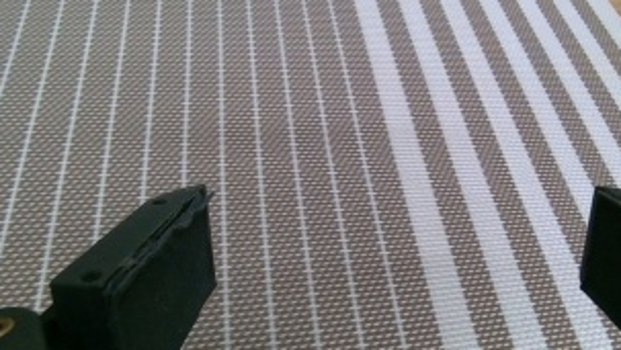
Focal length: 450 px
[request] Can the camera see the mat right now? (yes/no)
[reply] Yes.
